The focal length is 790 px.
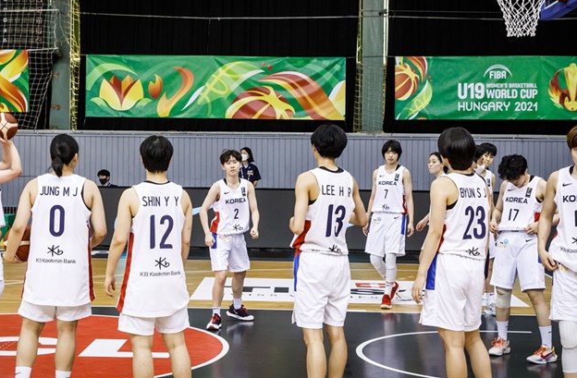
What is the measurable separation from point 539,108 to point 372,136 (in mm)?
3863

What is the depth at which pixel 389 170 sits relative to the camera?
988 centimetres

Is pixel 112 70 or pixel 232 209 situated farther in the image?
pixel 112 70

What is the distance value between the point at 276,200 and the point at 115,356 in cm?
887

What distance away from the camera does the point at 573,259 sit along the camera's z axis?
5582 mm

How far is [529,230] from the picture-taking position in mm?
7477

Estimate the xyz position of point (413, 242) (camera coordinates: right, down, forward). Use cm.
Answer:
(247, 105, 1586)

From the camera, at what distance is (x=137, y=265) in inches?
207

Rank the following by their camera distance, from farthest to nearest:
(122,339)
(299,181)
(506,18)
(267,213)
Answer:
(267,213) → (506,18) → (122,339) → (299,181)

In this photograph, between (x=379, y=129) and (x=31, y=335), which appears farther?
(x=379, y=129)

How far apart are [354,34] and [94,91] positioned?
630cm

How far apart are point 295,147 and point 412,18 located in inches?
164

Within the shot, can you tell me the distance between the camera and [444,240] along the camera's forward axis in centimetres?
542

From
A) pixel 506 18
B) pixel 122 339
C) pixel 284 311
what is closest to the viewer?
pixel 122 339

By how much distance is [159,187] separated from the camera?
5.30 metres

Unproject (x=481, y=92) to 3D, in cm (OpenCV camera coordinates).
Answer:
(439, -220, 1822)

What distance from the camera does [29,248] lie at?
5.69 m

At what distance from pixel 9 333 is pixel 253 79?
1109 centimetres

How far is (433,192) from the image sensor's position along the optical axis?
5362 millimetres

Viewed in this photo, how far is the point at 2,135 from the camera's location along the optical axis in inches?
230

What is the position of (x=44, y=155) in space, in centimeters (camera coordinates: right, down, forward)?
(-566, -77, 1816)

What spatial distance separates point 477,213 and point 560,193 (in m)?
0.71

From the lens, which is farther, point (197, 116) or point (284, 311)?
point (197, 116)
